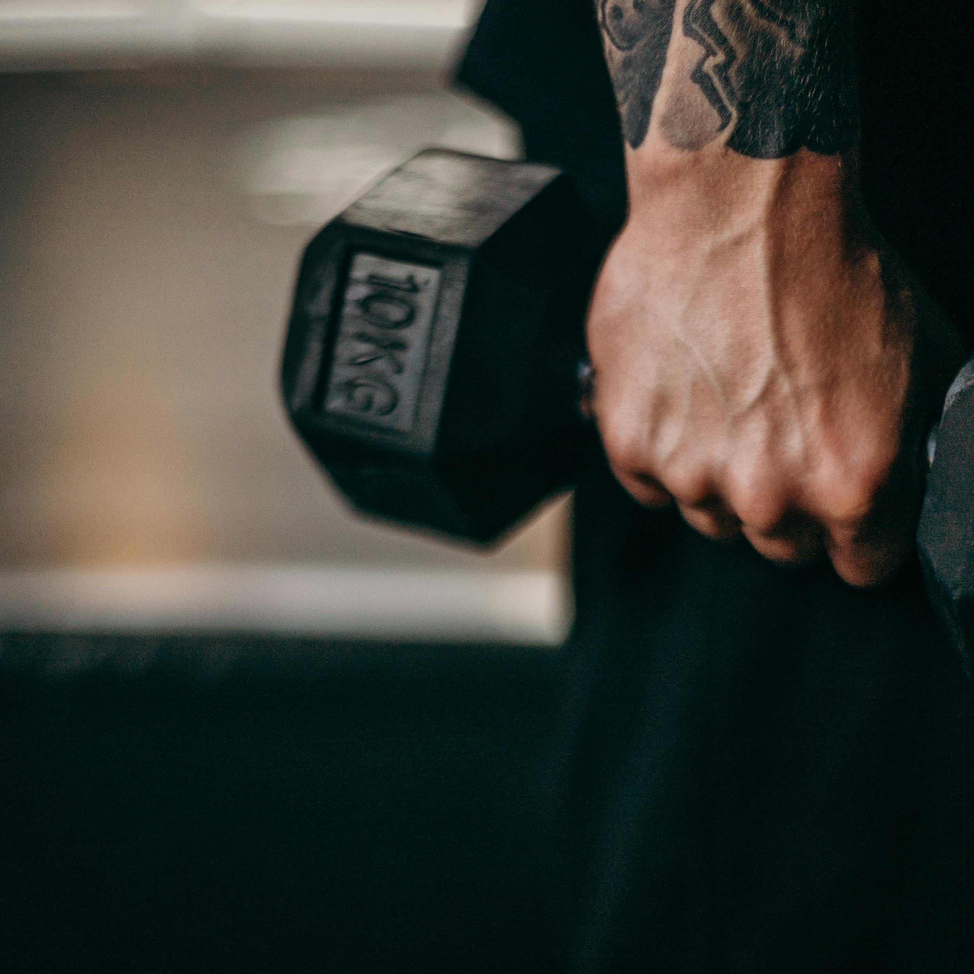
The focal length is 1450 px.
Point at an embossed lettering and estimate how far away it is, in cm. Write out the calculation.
Location: (382, 342)
Edges: (370, 422), (395, 261)
Size in the image = √((395 − 370)² + (422 − 261)²) = 163 px
Physical size ≈ 5.2 cm
Depth = focal length × physical size / size in the image = 1450 × 5.2 / 163 = 46.3 cm
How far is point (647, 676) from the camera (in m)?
0.51
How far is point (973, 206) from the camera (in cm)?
43.5
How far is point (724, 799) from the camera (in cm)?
50.0
